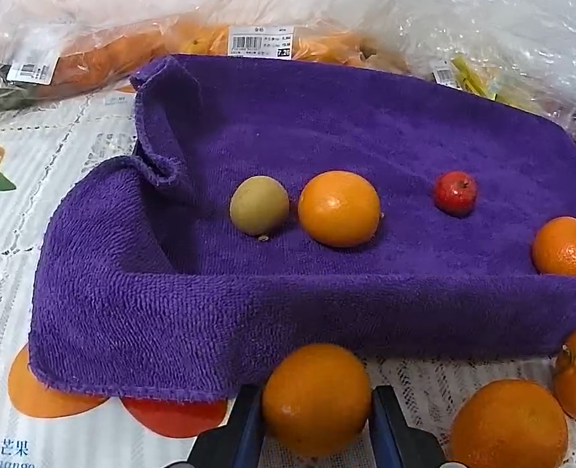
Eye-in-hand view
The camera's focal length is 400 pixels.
the orange located at (315, 414) depth: 3.8 inches
the greenish round fruit located at (258, 205) depth: 6.4 inches
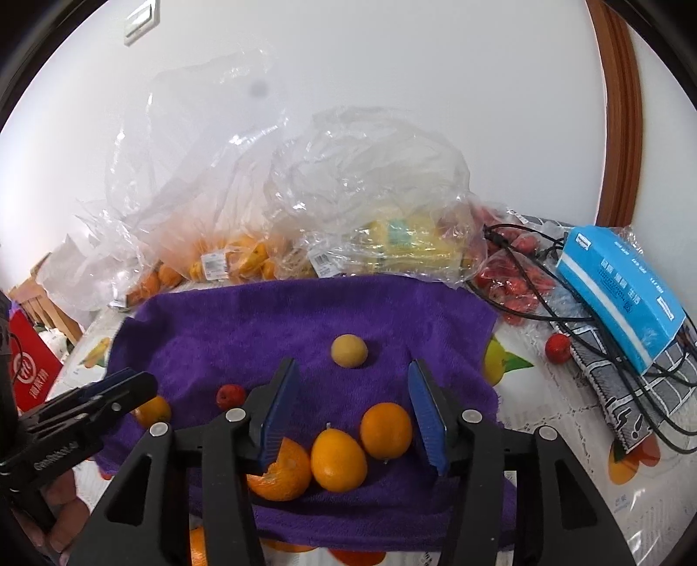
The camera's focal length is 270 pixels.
the purple towel located at (305, 322) depth: 10.0 inches
point (519, 423) depth: 5.9 inches
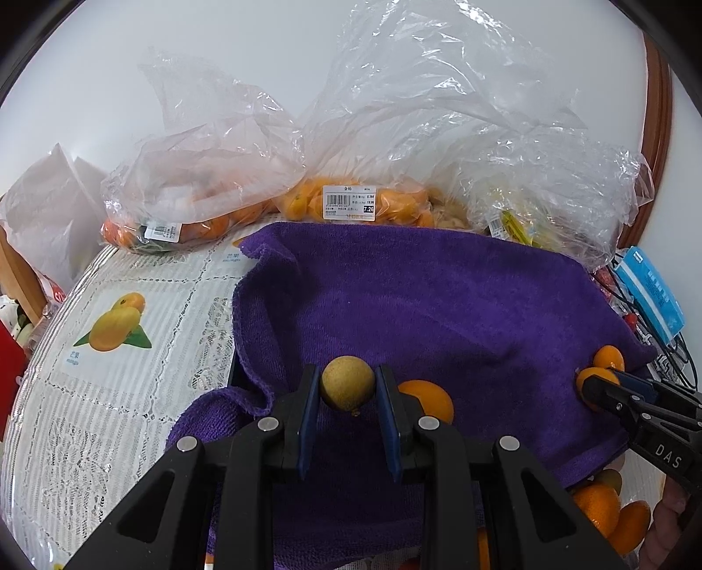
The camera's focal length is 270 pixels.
point (178, 101) depth: 5.0 inches
the small round yellow-green fruit located at (348, 382) depth: 4.2 inches
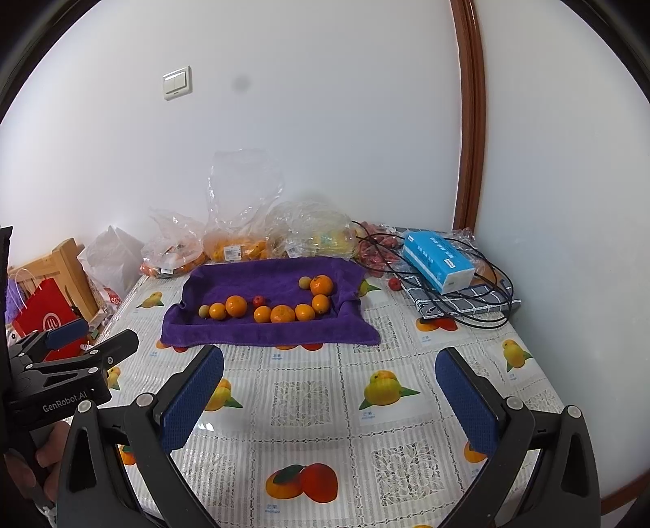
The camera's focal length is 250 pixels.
the checked cloth located at (463, 303) depth: 17.2 inches
the blue tissue box located at (439, 260) depth: 18.0 inches
